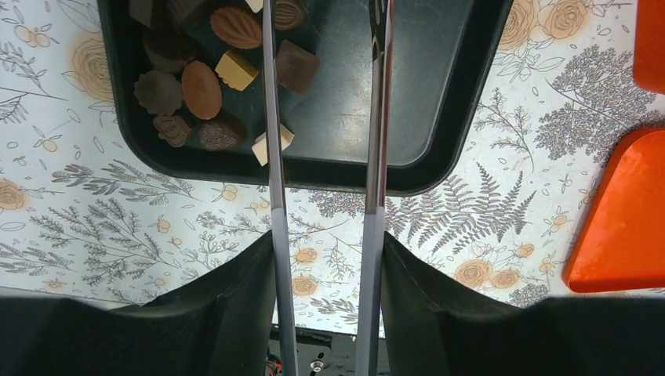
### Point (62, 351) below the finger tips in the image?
Yes.

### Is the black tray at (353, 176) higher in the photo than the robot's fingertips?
Yes.

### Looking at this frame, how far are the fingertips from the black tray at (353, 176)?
I estimate 123 mm.

